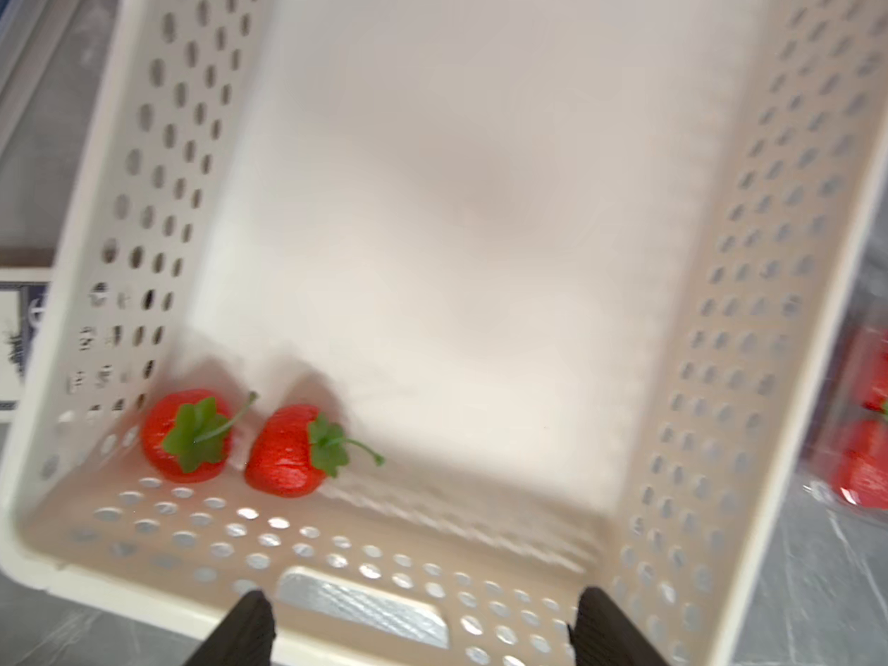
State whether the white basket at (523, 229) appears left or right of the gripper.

Right.

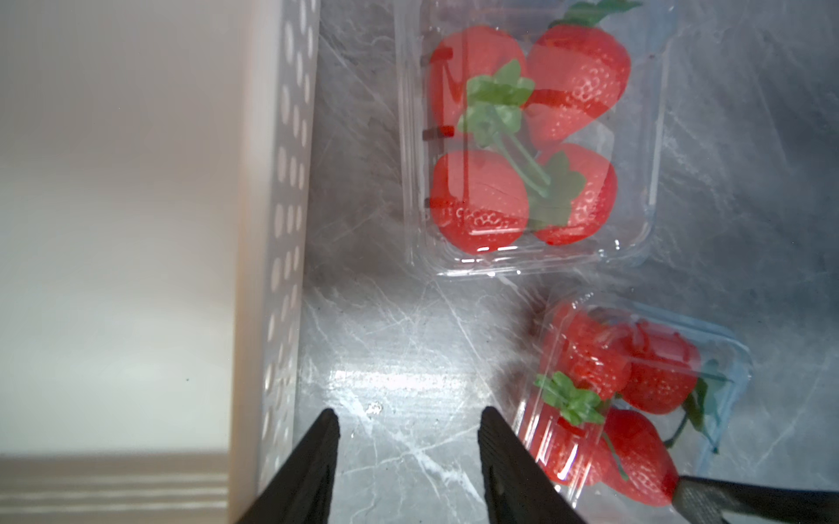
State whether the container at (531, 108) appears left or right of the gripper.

Right.

